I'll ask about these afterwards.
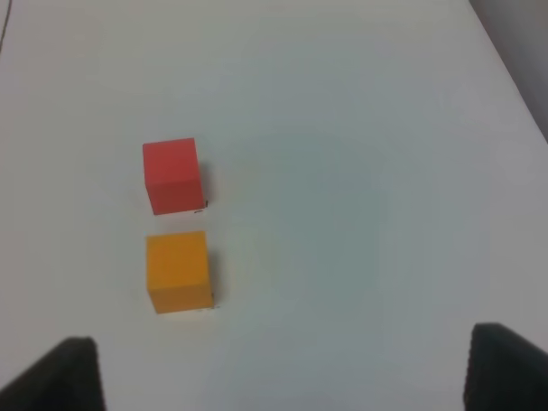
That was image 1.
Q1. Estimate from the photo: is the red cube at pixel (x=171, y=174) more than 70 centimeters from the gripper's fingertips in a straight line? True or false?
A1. false

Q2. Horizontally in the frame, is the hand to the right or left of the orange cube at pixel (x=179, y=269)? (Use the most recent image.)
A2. right

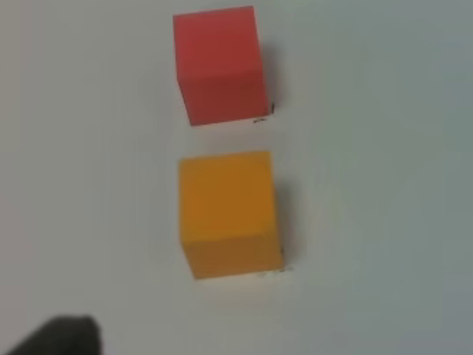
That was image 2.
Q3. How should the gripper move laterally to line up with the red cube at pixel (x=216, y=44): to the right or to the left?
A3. left

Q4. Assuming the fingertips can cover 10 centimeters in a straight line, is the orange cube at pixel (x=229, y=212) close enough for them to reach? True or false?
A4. false

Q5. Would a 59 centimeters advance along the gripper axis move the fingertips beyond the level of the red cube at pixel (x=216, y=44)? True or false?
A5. true

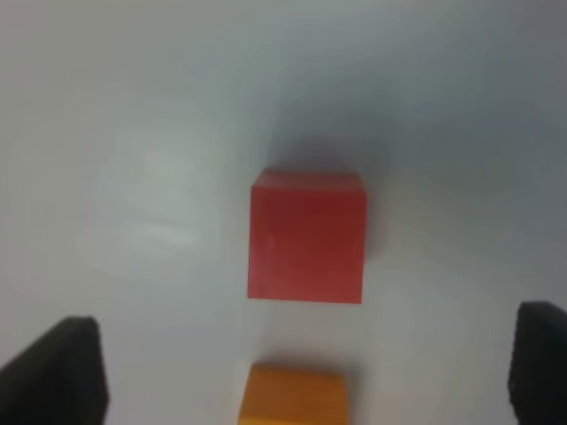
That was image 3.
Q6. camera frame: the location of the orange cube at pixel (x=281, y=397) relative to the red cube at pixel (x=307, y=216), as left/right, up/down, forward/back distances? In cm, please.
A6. 0.9 centimeters to the left, 7.1 centimeters down and 3.1 centimeters forward

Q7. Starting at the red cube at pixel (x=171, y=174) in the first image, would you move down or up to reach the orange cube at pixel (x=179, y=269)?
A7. down

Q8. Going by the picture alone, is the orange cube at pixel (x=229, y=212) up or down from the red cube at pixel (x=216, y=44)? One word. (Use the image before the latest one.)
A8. down

